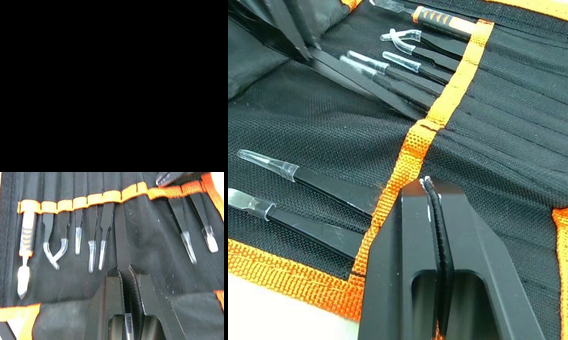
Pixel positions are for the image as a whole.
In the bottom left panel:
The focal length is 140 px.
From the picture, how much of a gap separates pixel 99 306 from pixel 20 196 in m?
0.137

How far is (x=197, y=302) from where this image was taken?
94mm

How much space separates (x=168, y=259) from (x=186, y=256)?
1.8 cm

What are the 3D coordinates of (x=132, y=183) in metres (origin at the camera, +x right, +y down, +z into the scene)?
(0.018, -0.066, 0.130)

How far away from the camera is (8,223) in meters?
0.133

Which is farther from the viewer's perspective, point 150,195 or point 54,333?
point 150,195

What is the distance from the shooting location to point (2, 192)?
0.142m

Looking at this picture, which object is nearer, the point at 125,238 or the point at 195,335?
the point at 195,335

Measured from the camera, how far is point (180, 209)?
0.399 ft

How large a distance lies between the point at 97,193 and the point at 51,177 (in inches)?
1.98

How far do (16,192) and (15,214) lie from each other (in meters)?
0.025

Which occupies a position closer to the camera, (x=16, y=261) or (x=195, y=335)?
(x=195, y=335)

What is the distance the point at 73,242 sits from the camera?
123 millimetres

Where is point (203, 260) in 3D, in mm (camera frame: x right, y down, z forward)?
(71, 4, 110)

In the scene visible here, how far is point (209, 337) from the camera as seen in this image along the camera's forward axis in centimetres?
9.1

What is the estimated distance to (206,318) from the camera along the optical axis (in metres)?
0.093

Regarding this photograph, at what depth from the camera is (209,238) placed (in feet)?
0.368
